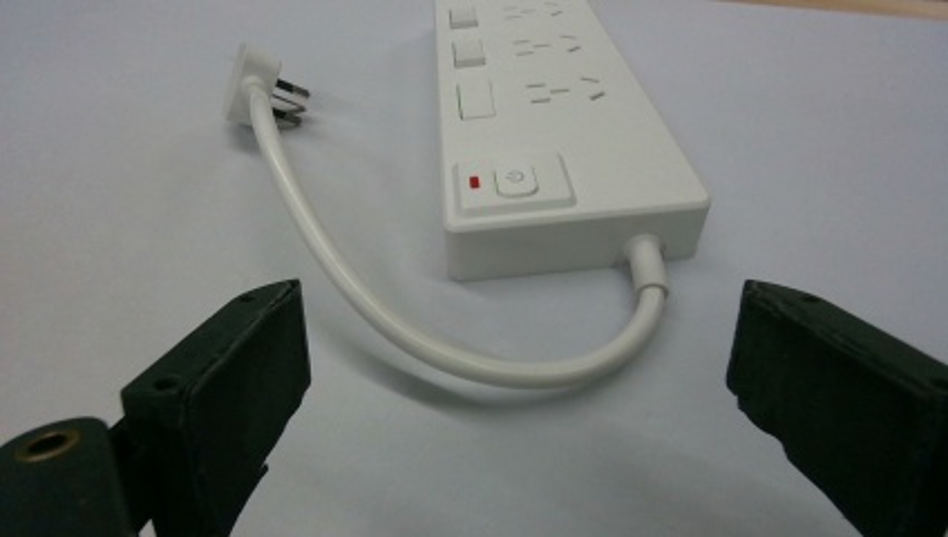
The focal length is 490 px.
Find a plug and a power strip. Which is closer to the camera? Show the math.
Plug: pixel (256, 68), depth ≈ 21.7 cm
Power strip: pixel (566, 173), depth ≈ 16.6 cm
Depths: 16.6 < 21.7
Closer: power strip
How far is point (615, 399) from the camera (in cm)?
13.5
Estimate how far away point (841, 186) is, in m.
0.187
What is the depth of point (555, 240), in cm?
15.8
